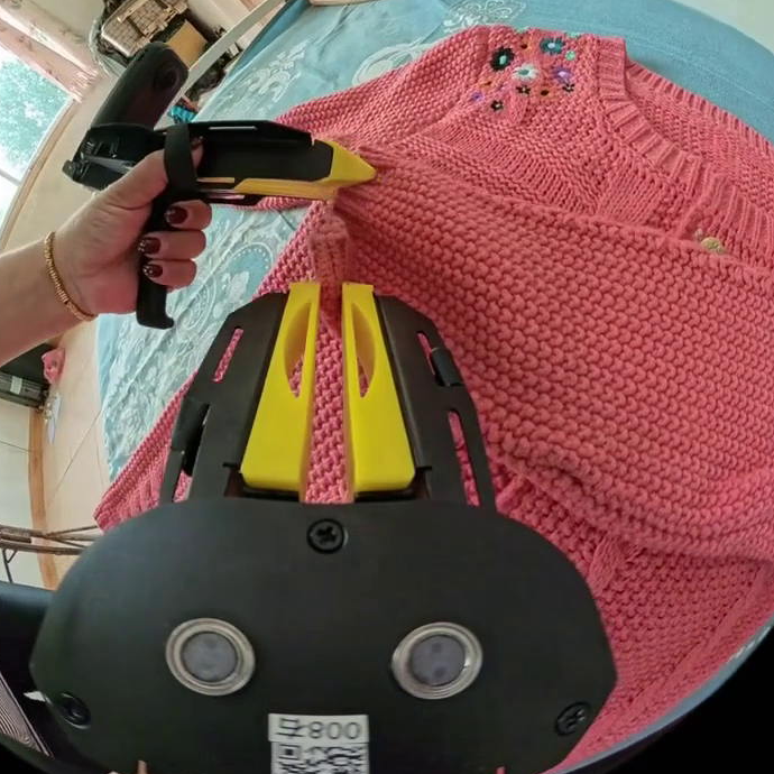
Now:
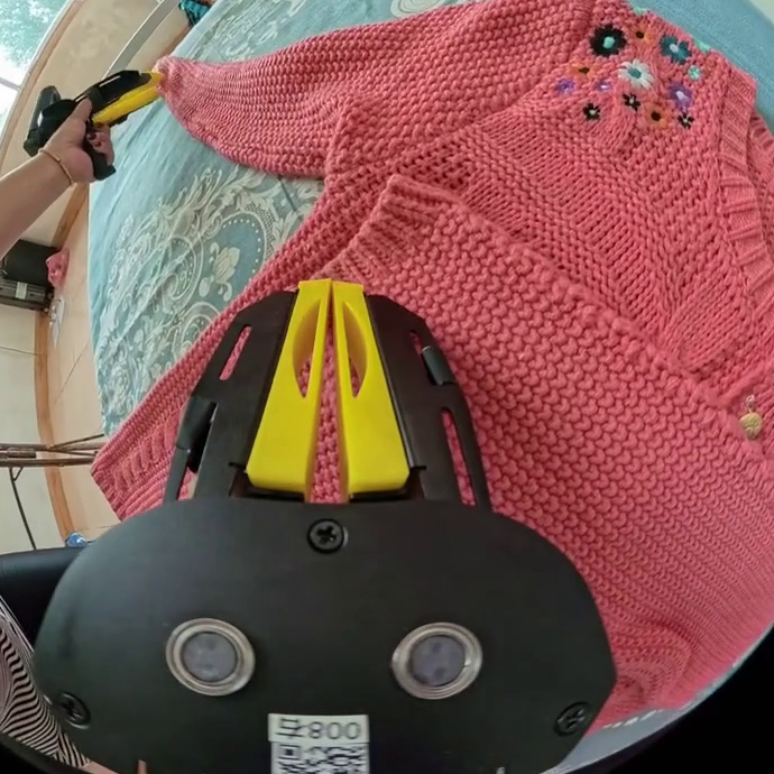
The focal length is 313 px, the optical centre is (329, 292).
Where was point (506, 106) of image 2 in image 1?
[437, 119]
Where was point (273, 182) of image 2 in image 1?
[274, 216]
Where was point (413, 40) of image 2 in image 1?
[369, 97]
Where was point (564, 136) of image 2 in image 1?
[480, 125]
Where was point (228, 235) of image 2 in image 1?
[238, 264]
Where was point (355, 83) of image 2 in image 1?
[331, 132]
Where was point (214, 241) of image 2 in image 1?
[226, 272]
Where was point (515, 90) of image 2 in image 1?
[443, 109]
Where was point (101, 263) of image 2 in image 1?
[111, 323]
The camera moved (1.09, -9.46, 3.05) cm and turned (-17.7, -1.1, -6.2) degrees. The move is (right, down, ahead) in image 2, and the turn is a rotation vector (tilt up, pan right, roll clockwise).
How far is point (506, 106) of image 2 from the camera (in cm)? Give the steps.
In image 1: (437, 119)
Lens distortion: too large to triangulate
Estimated depth ~ 16.0 cm
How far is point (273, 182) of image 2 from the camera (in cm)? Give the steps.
In image 1: (274, 216)
Lens distortion: small
With the camera's turn undone = (274, 216) rotated by (17.7, 1.1, 6.2) degrees = (288, 96)
Parallax in y = 96 - 182 = -86 px
Pixels from centre = 96 - 292 = -196 px
Depth = (focal length * move down - pixels from centre * move ahead) / parallax = (313 * (-9.46) - (-196) * 3.05) / (-86) = (-2960.98 - (-597.8)) / (-86) = -2363.18 / (-86) = 27.5 cm
